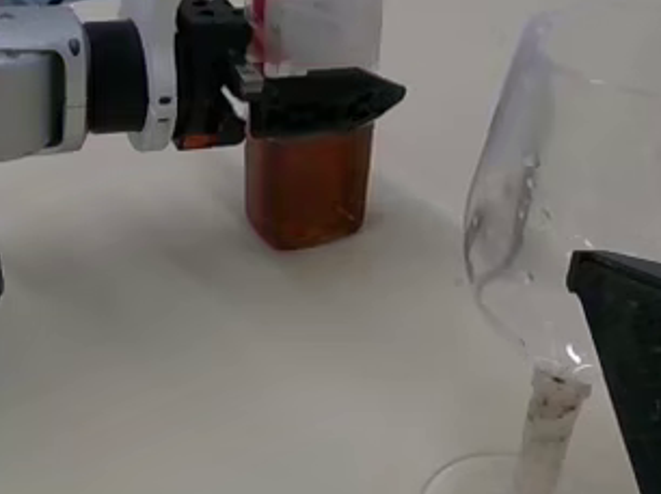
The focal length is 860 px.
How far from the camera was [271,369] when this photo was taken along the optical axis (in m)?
0.346

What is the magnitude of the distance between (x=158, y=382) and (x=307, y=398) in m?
0.059

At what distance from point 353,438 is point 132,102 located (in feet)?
0.516

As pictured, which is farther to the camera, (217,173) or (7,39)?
(217,173)

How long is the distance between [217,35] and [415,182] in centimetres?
16.2

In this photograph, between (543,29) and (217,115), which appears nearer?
(543,29)

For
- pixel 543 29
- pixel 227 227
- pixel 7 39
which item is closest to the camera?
pixel 543 29

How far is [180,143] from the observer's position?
1.216ft

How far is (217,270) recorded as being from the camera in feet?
1.301

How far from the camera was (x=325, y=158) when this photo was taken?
15.38 inches

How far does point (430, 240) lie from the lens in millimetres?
423

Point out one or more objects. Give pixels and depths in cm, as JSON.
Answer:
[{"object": "amber drink", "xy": [303, 182], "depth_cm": 39.3}]

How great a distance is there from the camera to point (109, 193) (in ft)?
1.462

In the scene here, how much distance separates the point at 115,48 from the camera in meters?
0.328

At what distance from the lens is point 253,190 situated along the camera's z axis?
0.408 metres

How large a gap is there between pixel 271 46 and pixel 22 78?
0.104 meters

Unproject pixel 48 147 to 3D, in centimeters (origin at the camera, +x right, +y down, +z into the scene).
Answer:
(-11.6, -4.1, 34.0)

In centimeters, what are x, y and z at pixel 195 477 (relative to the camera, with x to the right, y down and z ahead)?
(-4.8, 8.2, 30.4)
